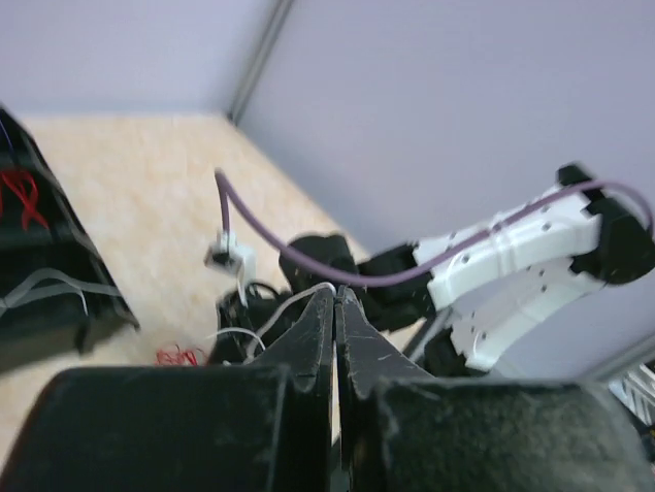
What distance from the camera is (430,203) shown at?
34.30 inches

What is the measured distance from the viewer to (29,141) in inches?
22.51

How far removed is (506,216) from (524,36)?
0.471 m

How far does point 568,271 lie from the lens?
445 mm

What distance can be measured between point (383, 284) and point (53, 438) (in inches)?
14.61

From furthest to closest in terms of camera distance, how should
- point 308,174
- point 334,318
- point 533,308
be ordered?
point 308,174, point 533,308, point 334,318

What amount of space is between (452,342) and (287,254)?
311mm

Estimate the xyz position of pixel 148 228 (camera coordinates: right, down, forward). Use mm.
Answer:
(-279, -27, 628)

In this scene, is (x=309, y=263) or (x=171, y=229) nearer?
(x=309, y=263)

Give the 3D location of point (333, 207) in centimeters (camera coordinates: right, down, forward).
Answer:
(1.5, -9.4, 100.0)

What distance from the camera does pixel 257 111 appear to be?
40.96 inches

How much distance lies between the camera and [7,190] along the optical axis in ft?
1.563

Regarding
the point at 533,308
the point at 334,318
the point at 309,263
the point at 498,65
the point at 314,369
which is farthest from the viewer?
the point at 498,65

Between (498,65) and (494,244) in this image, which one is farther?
(498,65)

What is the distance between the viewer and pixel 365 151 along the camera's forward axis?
0.916 meters

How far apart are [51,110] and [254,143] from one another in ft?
1.383

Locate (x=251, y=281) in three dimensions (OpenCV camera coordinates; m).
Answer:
(-0.086, 0.039, 0.455)

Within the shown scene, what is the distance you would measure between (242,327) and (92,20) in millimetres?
583

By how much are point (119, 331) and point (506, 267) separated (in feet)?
1.481

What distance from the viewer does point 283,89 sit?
0.983 metres

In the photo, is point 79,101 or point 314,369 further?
point 79,101

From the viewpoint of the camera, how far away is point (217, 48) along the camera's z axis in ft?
2.896

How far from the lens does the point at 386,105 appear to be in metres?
0.863
